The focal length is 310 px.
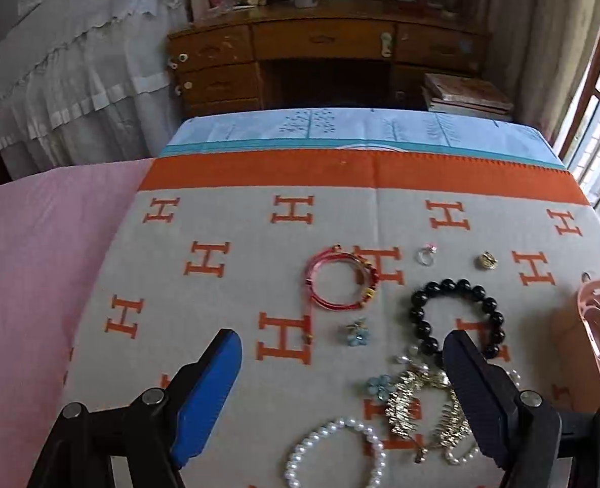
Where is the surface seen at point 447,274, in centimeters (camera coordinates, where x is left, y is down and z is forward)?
(-14.1, 2.9, 27.5)

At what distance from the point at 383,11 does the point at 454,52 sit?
0.991 feet

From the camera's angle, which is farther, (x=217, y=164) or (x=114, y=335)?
(x=217, y=164)

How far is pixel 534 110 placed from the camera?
579mm

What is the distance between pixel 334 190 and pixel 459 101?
64.8 cm

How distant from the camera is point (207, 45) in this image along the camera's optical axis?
0.963 metres

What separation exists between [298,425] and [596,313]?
30.7 centimetres

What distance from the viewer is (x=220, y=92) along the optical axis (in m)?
1.121

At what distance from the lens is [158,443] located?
0.058m

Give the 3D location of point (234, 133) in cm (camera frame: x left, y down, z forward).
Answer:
(10.9, -17.7, 47.2)

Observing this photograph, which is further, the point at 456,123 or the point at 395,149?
the point at 456,123

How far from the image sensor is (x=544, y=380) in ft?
0.629

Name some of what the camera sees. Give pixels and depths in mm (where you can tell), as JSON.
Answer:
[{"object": "clear ring", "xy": [425, 255]}, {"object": "white pearl bracelet", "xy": [334, 464]}, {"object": "black bead bracelet", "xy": [457, 315]}, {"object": "patterned blanket", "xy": [218, 233], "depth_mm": 339}, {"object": "red cord bracelet", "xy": [343, 280]}, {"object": "gold ring", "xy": [486, 259]}]

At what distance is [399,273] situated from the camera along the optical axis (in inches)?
11.12

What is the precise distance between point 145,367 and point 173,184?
0.826 feet

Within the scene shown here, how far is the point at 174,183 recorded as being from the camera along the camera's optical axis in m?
0.407

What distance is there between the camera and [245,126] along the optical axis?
482 mm

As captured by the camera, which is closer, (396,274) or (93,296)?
(396,274)
